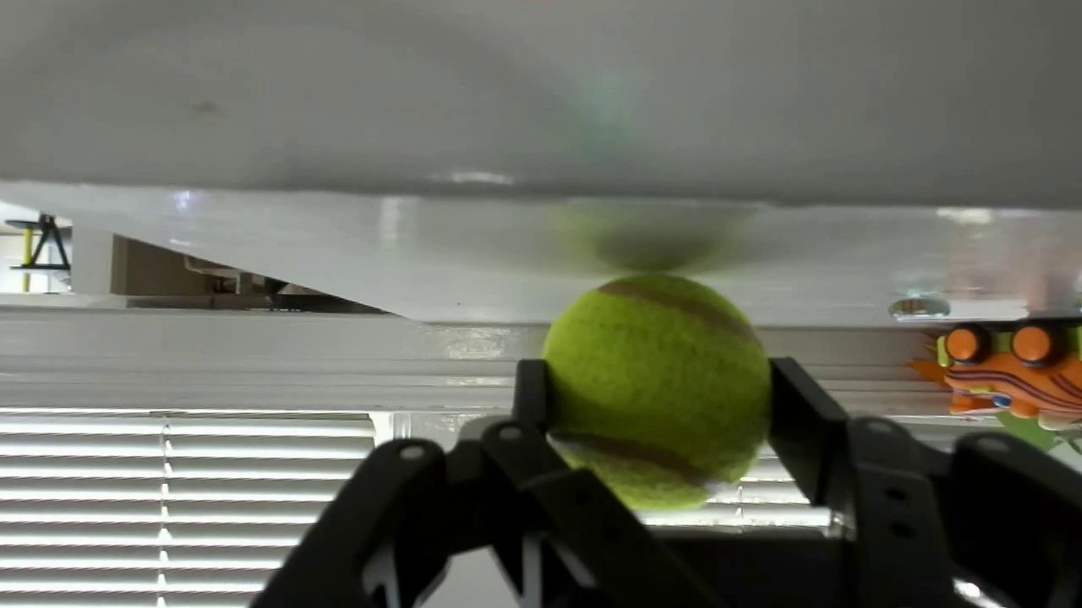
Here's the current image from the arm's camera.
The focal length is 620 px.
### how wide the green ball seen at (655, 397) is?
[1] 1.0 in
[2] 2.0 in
2

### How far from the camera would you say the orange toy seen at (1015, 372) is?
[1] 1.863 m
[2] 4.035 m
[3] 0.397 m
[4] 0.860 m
3

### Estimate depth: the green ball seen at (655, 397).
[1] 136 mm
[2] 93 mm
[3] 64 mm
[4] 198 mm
1

